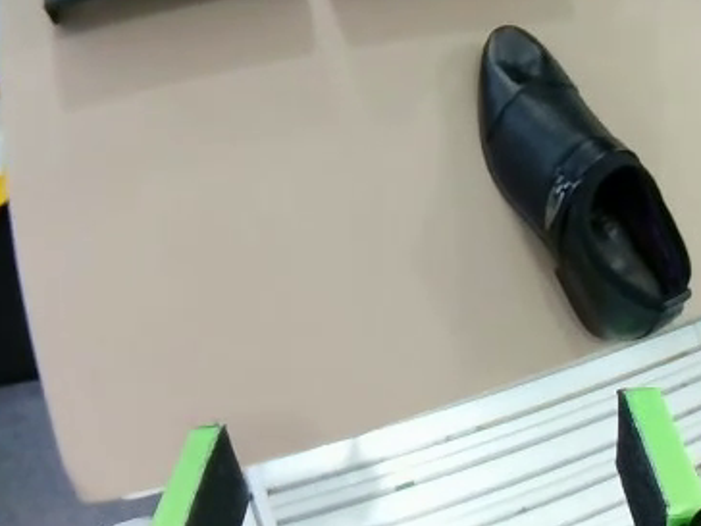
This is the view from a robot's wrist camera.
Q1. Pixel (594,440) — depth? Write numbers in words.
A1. sixty-six centimetres

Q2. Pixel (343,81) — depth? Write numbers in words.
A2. fifty-six centimetres

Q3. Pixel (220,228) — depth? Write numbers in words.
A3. fifty-three centimetres

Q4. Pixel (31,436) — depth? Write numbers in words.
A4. one hundred thirty-one centimetres

